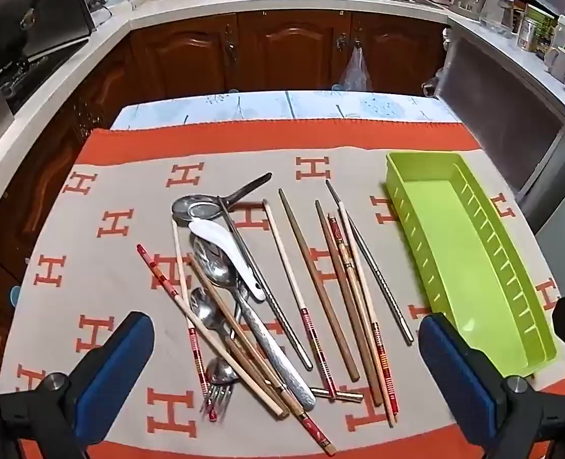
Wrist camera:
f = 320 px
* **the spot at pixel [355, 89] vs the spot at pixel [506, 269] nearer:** the spot at pixel [506, 269]
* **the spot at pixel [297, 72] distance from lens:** 993mm
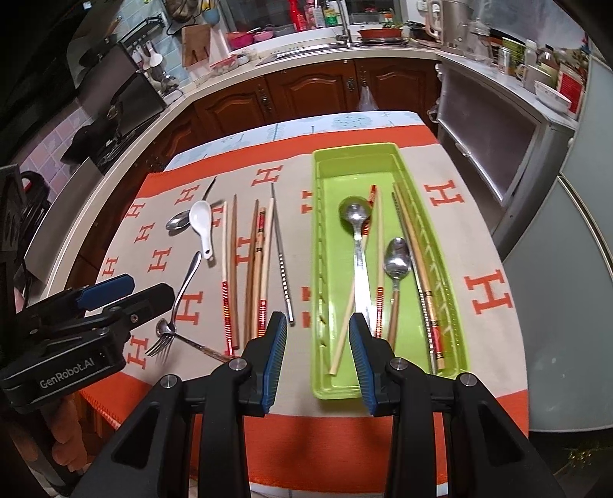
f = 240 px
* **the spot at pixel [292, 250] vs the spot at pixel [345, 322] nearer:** the spot at pixel [345, 322]
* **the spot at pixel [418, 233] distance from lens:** 236mm
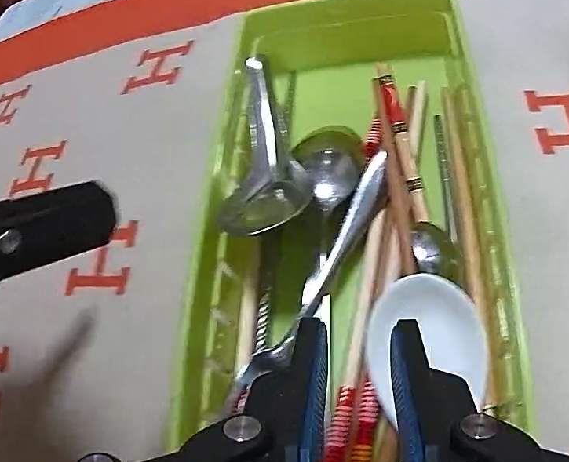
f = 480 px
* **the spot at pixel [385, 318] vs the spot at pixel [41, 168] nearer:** the spot at pixel [385, 318]
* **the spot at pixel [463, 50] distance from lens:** 196mm
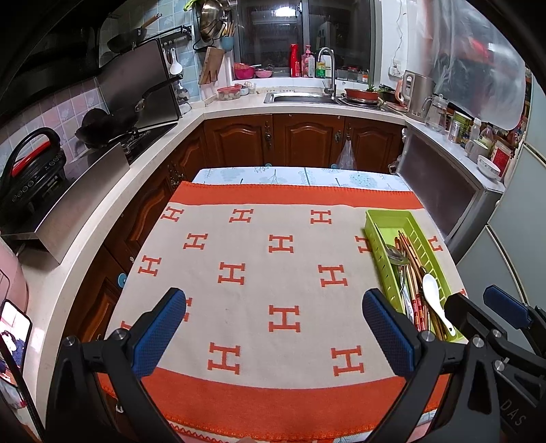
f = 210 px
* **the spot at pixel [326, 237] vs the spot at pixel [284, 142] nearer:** the spot at pixel [326, 237]
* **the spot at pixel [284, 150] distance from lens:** 1046mm
